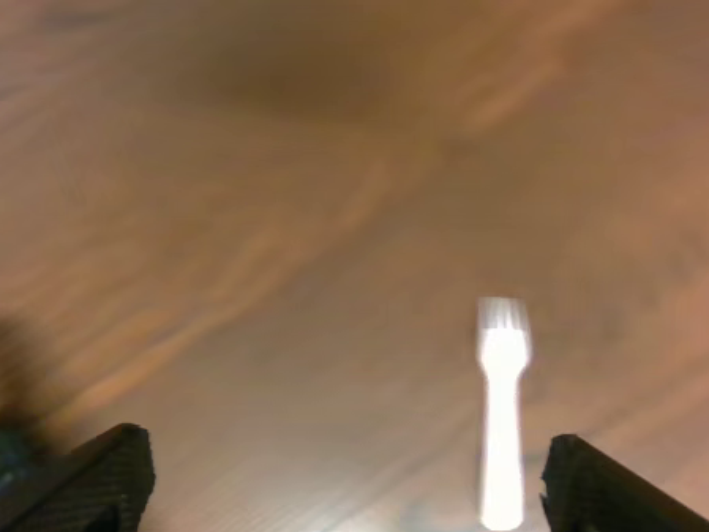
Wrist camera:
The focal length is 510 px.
the loose white fork L/R ... right
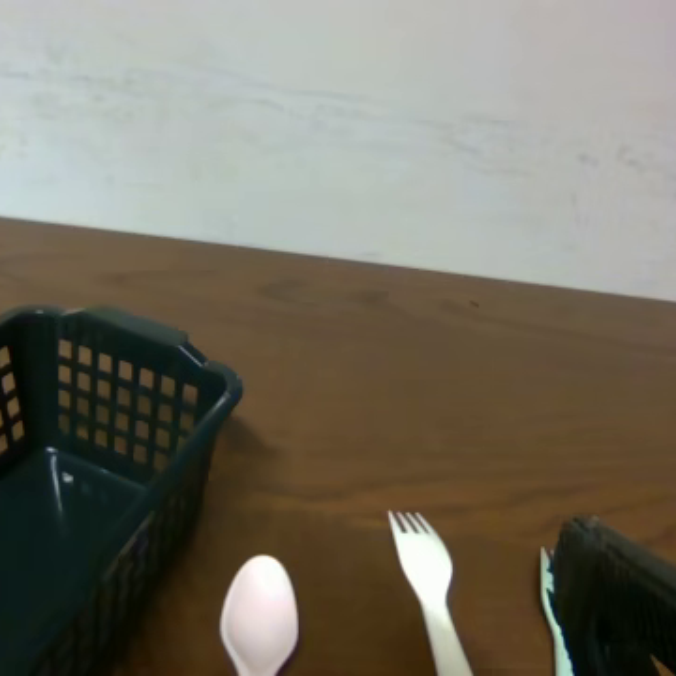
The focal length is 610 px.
the fork at <427, 562> L/R ... right
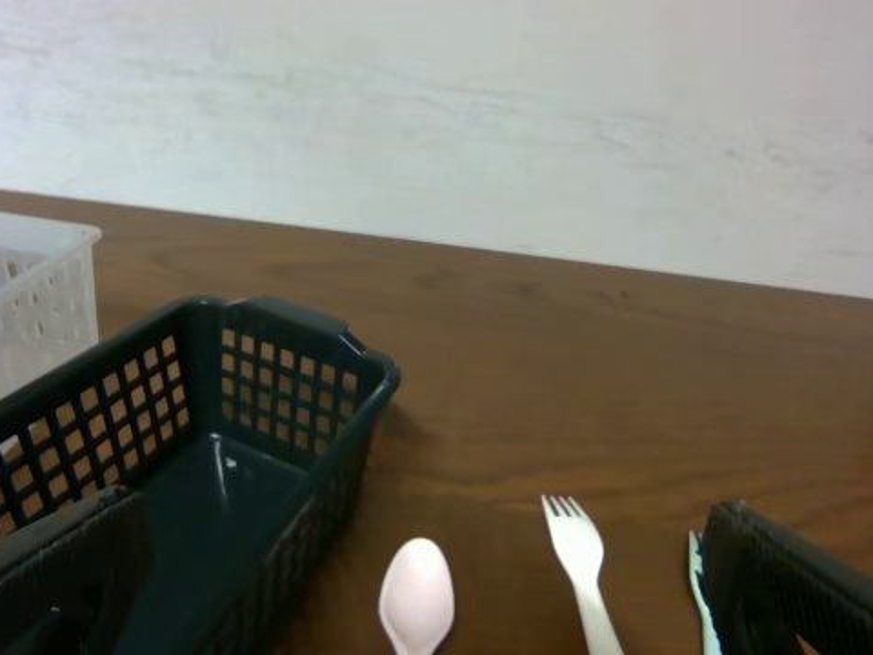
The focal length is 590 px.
the fork at <581, 554> L/R ... right
